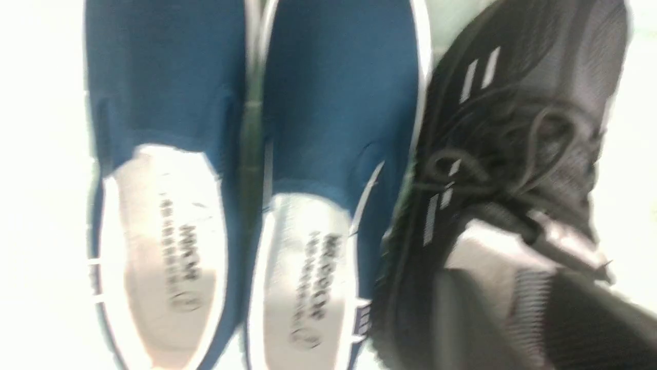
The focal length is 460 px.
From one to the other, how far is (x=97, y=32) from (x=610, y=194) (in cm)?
32.3

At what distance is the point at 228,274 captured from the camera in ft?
0.779

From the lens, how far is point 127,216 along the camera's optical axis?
9.59 inches

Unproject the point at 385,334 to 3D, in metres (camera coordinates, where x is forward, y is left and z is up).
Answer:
(0.255, -0.029, -0.079)

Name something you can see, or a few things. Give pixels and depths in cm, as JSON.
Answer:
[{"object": "black shoe", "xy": [514, 128], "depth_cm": 22.8}]

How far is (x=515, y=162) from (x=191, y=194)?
0.541 ft

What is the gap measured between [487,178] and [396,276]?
78 millimetres

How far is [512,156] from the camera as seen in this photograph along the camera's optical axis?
21.5 centimetres

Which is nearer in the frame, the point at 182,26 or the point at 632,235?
the point at 182,26

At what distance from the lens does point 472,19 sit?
11.74 inches

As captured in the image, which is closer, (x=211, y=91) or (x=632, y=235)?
(x=211, y=91)

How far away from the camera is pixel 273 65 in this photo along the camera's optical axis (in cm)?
24.1

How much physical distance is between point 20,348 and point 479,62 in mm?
322

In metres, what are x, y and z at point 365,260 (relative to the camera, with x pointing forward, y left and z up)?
(0.248, -0.018, -0.038)

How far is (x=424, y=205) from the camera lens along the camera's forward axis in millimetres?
242

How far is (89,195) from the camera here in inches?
11.00

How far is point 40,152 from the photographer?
276mm
